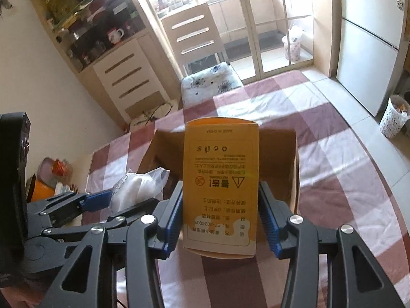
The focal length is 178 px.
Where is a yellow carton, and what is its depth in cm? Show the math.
Pixel: (220, 186)
Edge pixels: (183, 186), (258, 188)
Span in pixels = √((258 − 183)² + (188 − 186)²) = 75 px
True span ≈ 4.3 cm
Depth = focal length × true span / span in pixels = 178 × 4.3 / 75 = 10.2 cm
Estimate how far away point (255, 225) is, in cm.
9.0
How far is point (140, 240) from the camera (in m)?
0.062
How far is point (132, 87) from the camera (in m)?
1.052
